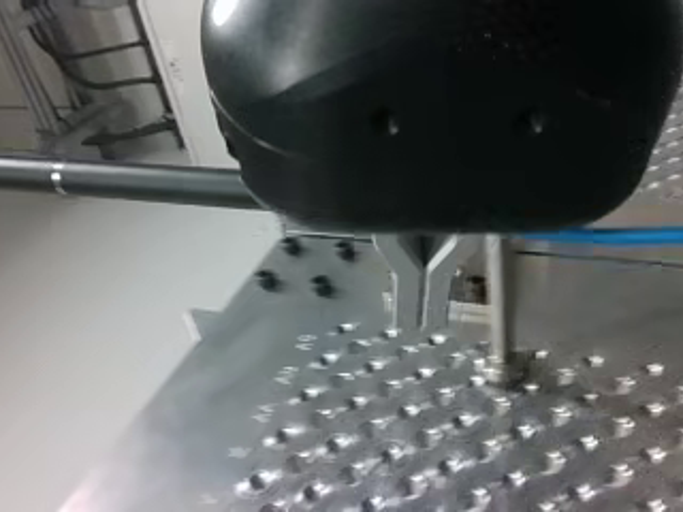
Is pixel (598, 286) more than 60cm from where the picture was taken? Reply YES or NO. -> NO.
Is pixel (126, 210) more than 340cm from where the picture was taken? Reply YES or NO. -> NO.
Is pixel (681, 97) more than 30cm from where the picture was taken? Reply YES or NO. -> YES.
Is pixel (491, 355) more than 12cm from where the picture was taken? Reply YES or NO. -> YES.
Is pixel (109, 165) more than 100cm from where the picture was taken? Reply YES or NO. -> NO.
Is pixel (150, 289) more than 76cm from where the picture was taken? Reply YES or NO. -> YES.
